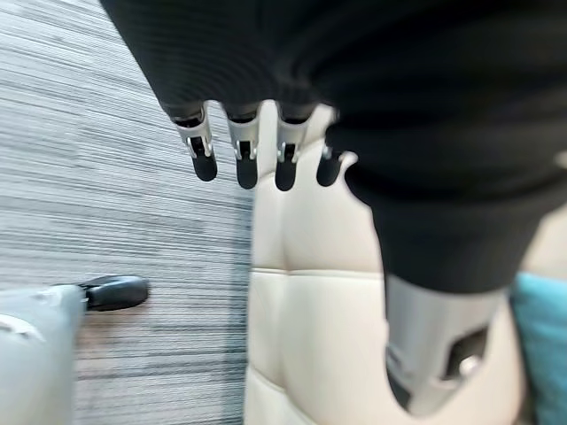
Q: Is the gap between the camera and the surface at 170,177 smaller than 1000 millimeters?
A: yes
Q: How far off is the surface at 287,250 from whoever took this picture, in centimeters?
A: 48.5 centimeters
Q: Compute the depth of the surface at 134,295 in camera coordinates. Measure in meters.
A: 0.537 meters
